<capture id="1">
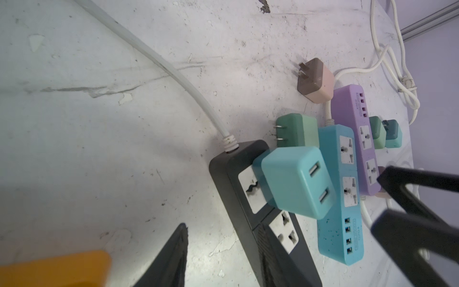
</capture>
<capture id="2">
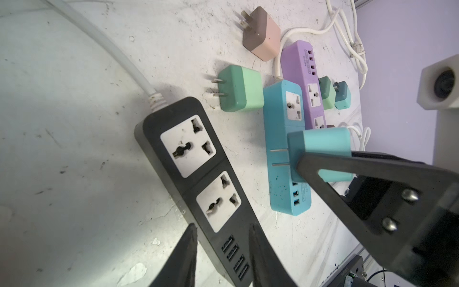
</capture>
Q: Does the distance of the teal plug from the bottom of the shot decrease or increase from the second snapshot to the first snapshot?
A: decrease
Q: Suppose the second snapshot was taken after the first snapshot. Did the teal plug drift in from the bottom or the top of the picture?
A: the bottom
